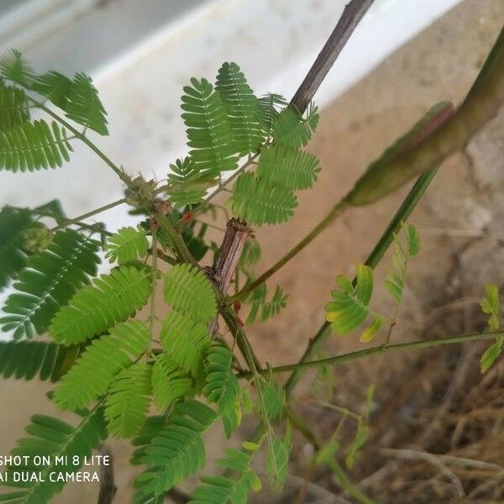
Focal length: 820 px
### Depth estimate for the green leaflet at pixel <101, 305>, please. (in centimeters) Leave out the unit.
23.4

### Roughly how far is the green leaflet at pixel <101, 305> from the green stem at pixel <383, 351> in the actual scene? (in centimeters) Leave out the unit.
8.3

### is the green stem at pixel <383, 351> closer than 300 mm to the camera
Yes.

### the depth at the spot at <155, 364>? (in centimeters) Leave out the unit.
23.9

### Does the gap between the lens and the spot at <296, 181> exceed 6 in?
Yes.

